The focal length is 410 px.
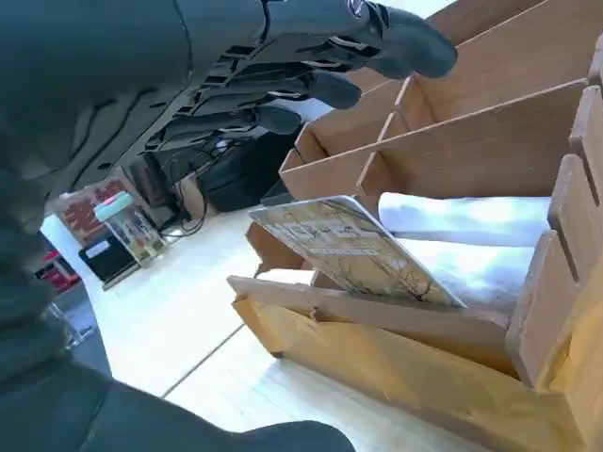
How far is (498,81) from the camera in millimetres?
183

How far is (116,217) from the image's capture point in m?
0.981

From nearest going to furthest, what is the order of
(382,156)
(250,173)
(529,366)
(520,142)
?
(529,366), (520,142), (382,156), (250,173)

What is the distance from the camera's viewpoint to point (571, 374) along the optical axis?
9.8 centimetres

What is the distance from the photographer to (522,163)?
0.483 feet

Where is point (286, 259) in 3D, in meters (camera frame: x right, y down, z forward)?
(-0.009, 0.023, 0.280)

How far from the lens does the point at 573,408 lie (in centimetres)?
9.7

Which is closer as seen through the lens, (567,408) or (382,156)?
(567,408)

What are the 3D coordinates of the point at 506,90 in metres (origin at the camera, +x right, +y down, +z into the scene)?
(0.097, -0.064, 0.183)

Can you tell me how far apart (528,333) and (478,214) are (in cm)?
7.0

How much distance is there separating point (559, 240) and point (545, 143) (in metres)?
0.053

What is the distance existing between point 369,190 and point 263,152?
2.275ft

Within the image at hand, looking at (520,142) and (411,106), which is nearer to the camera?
(520,142)

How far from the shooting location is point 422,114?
215 millimetres

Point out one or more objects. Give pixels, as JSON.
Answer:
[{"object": "printed card", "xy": [354, 249]}]

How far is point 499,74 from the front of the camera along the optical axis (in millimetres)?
181

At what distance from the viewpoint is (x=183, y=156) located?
44.97 inches

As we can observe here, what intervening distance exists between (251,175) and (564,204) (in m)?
0.780
